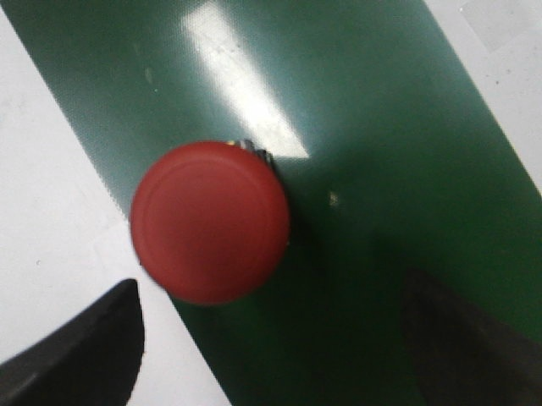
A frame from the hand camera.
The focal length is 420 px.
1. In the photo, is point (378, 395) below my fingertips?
Yes.
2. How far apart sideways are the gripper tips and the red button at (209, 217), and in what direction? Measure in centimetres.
Close to 1.6cm left.
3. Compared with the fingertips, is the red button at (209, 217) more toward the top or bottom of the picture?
The red button at (209, 217) is closer to the top edge than the fingertips.
